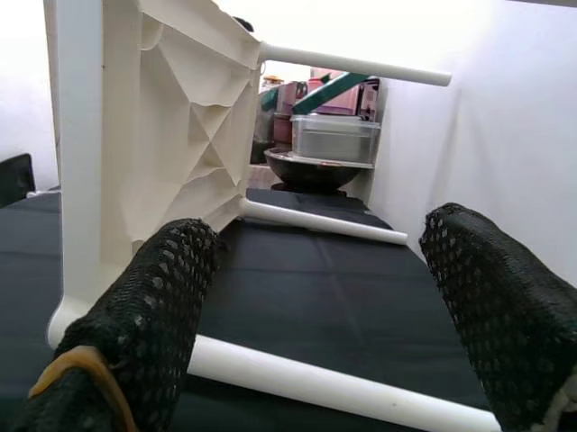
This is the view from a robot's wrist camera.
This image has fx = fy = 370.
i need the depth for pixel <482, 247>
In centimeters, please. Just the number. 7.5
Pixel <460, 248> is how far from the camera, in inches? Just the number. 3.2
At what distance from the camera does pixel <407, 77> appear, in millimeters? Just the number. 663
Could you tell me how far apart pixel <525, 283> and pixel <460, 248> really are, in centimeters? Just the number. 1.8
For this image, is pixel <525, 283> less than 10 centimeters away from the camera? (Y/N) Y.
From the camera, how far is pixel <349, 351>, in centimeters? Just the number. 40.1
